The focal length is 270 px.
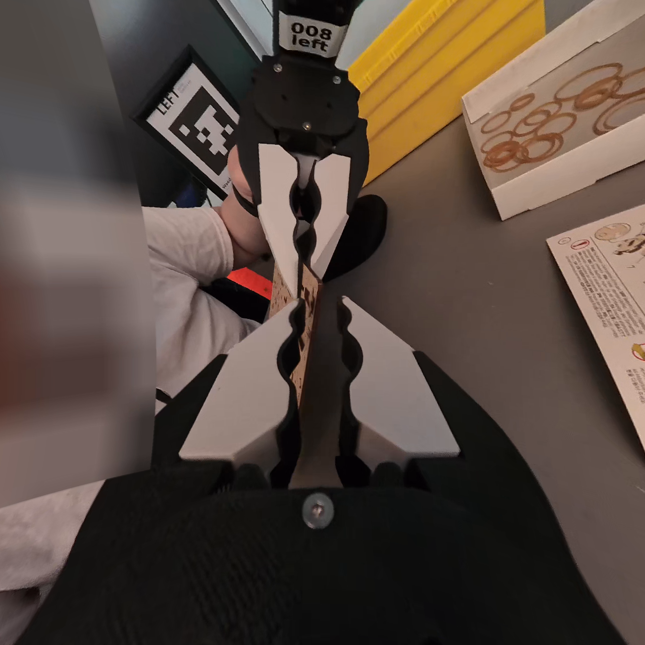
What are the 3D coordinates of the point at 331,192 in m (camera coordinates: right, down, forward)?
(0.006, -0.089, 0.184)

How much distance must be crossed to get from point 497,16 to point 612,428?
0.394 m

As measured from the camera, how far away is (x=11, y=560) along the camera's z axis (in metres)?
0.216

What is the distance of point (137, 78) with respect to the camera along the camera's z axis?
1155 mm

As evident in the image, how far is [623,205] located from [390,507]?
242mm

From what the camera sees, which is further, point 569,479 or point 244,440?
point 569,479

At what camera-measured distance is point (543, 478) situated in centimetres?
13.4

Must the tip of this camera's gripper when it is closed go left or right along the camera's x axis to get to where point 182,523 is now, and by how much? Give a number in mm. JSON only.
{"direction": "left", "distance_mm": 24}

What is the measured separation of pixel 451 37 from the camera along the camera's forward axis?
11.39 inches

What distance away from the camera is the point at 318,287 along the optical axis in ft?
0.534

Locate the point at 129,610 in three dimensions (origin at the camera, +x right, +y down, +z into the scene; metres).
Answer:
(-0.028, 0.042, 0.039)

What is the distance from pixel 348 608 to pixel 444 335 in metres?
0.195

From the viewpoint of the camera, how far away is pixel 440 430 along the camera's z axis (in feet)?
0.226

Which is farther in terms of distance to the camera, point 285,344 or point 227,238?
point 227,238

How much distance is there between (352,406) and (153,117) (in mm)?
910

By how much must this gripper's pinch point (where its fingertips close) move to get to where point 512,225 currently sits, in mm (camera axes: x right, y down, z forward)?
(155, -65, 65)

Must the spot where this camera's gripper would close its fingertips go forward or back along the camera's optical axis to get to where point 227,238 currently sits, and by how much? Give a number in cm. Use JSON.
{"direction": "forward", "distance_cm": 28.9}

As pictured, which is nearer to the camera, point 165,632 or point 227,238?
point 165,632

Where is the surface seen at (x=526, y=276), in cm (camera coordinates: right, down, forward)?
(14.4, -3.2, 19.1)

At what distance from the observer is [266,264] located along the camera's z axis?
8.083 ft

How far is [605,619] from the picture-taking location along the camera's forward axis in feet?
0.136

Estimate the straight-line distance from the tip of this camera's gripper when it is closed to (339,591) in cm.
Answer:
12.4

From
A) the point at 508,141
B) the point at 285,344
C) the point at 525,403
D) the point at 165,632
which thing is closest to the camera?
the point at 165,632

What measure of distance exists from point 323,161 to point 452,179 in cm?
18.7

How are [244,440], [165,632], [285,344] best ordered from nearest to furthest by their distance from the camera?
[165,632] → [244,440] → [285,344]

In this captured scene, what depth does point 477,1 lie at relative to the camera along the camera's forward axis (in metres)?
0.268

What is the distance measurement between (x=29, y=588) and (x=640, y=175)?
1.840 feet
